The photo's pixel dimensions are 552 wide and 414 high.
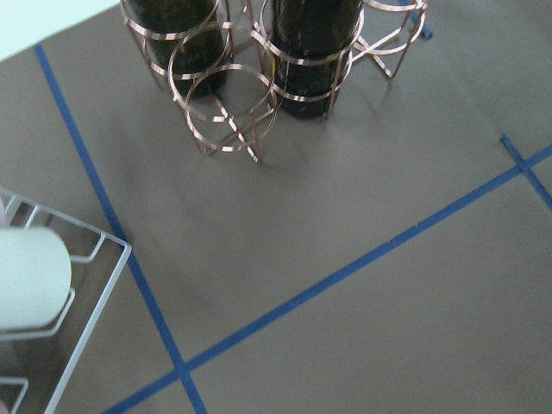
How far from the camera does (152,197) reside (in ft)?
1.371

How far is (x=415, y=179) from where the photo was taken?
419 millimetres

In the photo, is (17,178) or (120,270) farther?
(17,178)

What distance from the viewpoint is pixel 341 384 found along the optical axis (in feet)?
1.217

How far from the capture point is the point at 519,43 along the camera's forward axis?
45.6 centimetres

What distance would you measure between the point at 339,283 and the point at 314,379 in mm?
92

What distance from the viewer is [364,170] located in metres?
0.422

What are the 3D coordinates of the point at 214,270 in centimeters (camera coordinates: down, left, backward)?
(6.1, 6.2, -39.9)

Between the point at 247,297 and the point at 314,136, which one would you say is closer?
the point at 247,297

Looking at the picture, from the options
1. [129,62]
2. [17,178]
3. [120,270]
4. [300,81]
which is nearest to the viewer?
[300,81]

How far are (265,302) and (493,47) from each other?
1.258 feet

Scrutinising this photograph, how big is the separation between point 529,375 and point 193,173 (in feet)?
1.243

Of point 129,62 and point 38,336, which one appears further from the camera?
point 129,62

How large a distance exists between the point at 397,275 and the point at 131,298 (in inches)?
10.30

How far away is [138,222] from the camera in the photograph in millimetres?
411

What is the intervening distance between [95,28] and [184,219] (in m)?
0.258

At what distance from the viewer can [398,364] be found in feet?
1.229

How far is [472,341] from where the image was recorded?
0.379 meters

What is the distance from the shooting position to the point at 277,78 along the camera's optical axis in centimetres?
38.7

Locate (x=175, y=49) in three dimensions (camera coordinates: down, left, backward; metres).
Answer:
(-0.140, 0.088, -0.350)

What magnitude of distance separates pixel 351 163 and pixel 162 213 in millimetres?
204

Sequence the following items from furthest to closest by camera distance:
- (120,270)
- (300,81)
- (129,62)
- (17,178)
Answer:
(129,62), (17,178), (120,270), (300,81)

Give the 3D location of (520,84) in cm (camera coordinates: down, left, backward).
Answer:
(-13.8, -27.1, -44.4)
